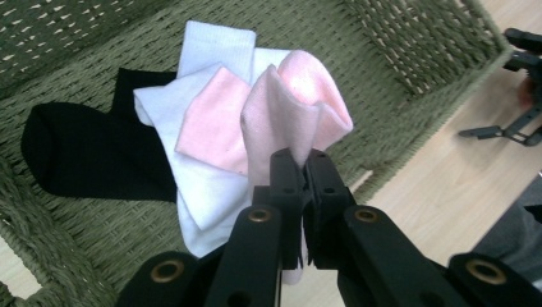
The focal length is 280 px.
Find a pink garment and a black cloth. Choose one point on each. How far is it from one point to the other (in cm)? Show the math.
Pink garment: pixel (210, 141), depth ~ 23.5 cm
Black cloth: pixel (95, 155), depth ~ 23.7 cm
Offset in the image plane ~ 10.0 cm
Depth offset = 23.7 - 23.5 = 0.2 cm
Total distance = sqrt(offset in the image plane**2 + depth offset**2) = sqrt(10.0**2 + 0.2**2) = 10.0 cm
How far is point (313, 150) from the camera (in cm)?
12.0
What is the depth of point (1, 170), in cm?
21.7
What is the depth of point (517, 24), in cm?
39.3
